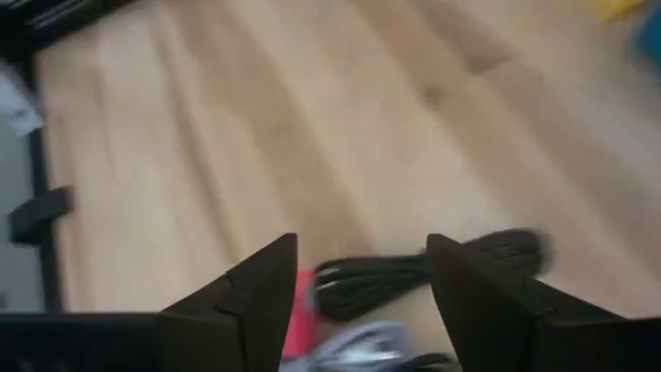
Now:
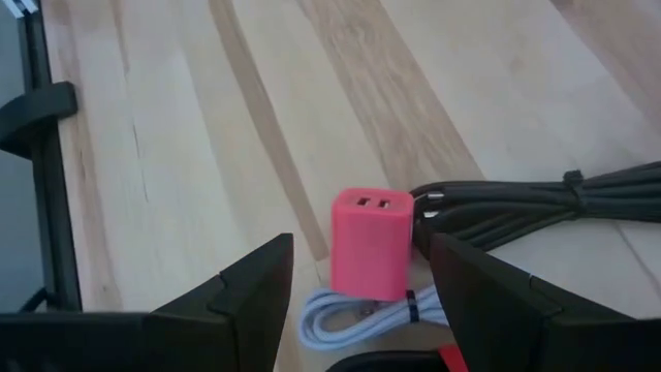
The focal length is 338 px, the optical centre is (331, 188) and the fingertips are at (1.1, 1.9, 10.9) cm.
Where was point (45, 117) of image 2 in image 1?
[46, 218]
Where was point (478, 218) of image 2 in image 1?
[358, 288]
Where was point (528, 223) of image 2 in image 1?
[394, 289]
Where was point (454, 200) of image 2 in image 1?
[340, 275]
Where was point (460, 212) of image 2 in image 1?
[345, 284]
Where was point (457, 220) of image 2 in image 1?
[343, 291]
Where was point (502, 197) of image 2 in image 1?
[373, 271]
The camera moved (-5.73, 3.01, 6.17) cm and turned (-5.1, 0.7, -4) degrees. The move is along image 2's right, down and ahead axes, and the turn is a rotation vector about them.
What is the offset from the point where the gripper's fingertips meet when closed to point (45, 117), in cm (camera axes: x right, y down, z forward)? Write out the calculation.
In image 1: (46, 218)
Lens distortion: small
Without the rotation = (46, 218) rotated by (5.1, -0.7, 4) degrees = (39, 168)
Shift in y = 168 - 117 = 51 px
Pixels from centre = 168 - 188 = -20 px
Depth = (focal length × move down - pixels from centre × move ahead) / shift = (338 × 3.01 - (-20) × 6.17) / 51 = (1017.38 - (-123.4)) / 51 = 1140.78 / 51 = 22.4 cm
Right of the camera ≈ -19.3 cm
Down from the camera ≈ -4.8 cm
Offset = (right, down, depth) - fingertips = (-19.3, -4.8, 22.4) - (1.1, 1.9, 10.9) = (-20.4, -6.7, 11.5) cm
Between the fingers? no
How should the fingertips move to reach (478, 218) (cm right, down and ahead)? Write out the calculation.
In image 1: (358, 288)
Lens distortion: small
Without the rotation = (358, 288) rotated by (5.1, -0.7, 4) degrees = (347, 257)
Shift in x = 347 - 478 = -131 px
Pixels from centre = 347 - 331 = 16 px
Depth = (focal length × move right - pixels from centre × move ahead) / shift = (338 × (-5.73) - 16 × 6.17) / (-131) = (-1936.74 - 98.72) / (-131) = -2035.46 / (-131) = 15.5 cm
Right of the camera = (x - centre x) × depth / focal length = (478 - 331) × 15.5 / 338 = 6.7 cm
Down from the camera = (y - centre y) × depth / focal length = (218 - 188) × 15.5 / 338 = 1.4 cm
Offset = (right, down, depth) - fingertips = (6.7, 1.4, 15.5) - (1.1, 1.9, 10.9) = (5.6, -0.5, 4.6) cm
Between the fingers? no
